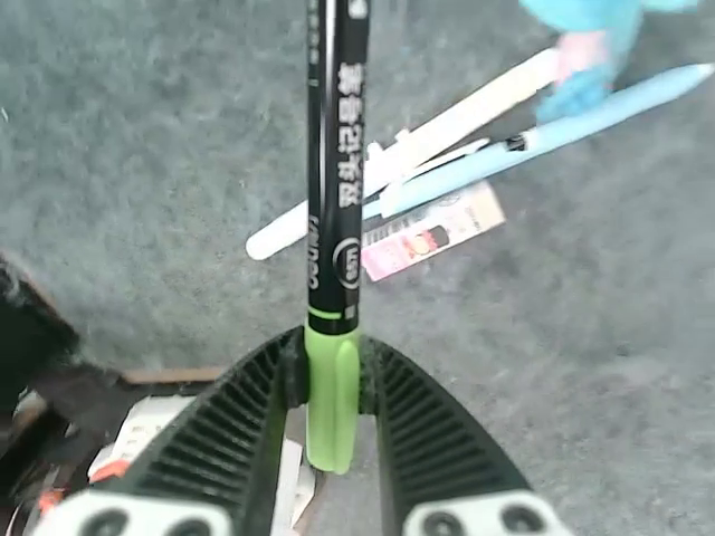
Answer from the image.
- camera-nearest of the black marker at pixel x=332, y=222 and the pink-and-white packet at pixel x=431, y=236: The black marker.
- the white pen at pixel x=447, y=117 distance from the pink-and-white packet at pixel x=431, y=236: 0.046 m.
- depth reading for pixel x=379, y=202: 0.206 m.
